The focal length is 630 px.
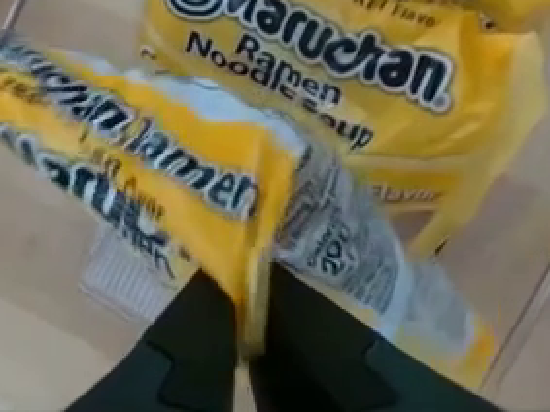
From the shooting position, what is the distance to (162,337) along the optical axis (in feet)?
0.236

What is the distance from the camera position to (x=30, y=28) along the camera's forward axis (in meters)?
0.280

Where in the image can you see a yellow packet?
[129, 162]

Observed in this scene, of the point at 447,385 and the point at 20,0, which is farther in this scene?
the point at 20,0

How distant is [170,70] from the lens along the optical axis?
19.1 centimetres

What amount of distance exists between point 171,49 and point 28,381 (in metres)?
0.182

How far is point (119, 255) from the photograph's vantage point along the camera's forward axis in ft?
0.907

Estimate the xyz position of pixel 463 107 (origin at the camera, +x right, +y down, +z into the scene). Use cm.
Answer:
(4.9, -2.6, 17.6)

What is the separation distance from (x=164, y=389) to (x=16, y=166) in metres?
0.251

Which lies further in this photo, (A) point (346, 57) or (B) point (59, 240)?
(B) point (59, 240)

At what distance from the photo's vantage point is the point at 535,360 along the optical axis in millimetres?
256

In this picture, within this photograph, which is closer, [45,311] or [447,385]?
[447,385]

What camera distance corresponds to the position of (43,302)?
28.3 cm

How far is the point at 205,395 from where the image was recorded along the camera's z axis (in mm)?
61

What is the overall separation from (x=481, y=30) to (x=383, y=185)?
49 mm

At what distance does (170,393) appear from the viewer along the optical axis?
0.060m

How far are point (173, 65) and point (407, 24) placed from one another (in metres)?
0.068

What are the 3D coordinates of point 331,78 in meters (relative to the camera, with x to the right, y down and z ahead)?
(0.015, -0.036, 0.181)
